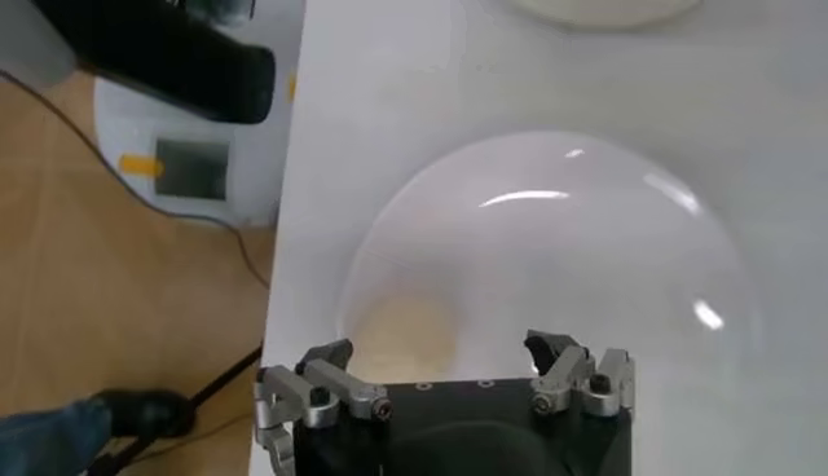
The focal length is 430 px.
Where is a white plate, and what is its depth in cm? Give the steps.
Pixel: (545, 236)
Edge pixels: (376, 221), (749, 351)
Span in pixels = sqrt((749 - 376)^2 + (351 - 221)^2) = 395 px
Actual span: about 30.9 cm
Distance = focal length * actual span / span in pixels = 430 * 30.9 / 395 = 33.6 cm
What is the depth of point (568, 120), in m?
0.355
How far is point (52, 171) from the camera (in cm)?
117.0
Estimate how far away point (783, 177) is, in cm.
34.4
